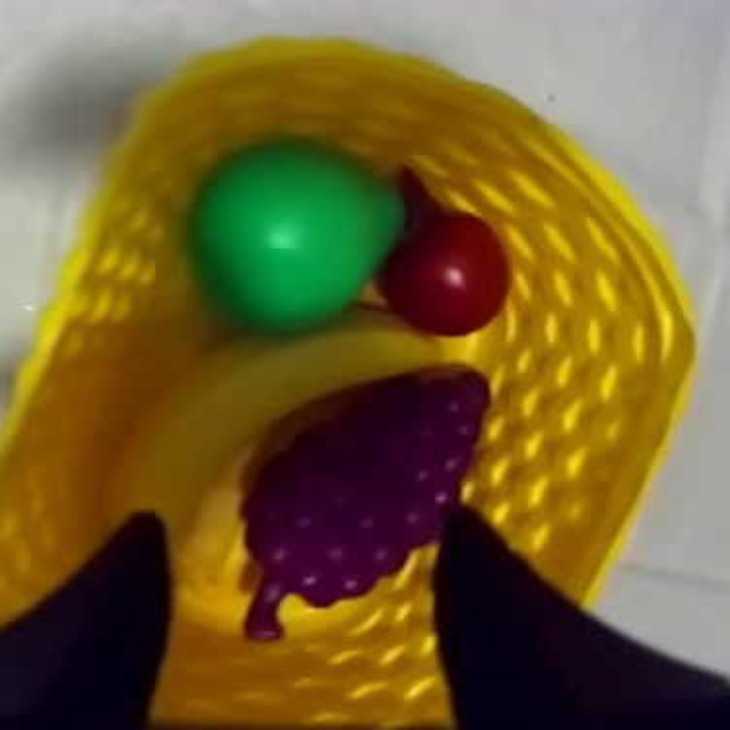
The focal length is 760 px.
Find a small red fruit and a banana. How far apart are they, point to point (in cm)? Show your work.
Small red fruit: at (445, 274), depth ≈ 25.4 cm
Banana: at (185, 418), depth ≈ 25.5 cm
Difference across the image ≈ 10.1 cm
Depth difference = 25.5 − 25.4 = 0.1 cm
Straight-line distance = √(difference across the image² + depth difference²) = √(10.1² + 0.1²) = 10.1 cm
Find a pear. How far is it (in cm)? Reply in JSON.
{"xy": [282, 230], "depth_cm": 22.2}
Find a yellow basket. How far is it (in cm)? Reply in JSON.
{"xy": [628, 369], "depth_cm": 23.6}
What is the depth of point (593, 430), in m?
0.245
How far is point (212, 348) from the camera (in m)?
0.267
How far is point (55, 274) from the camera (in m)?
0.264
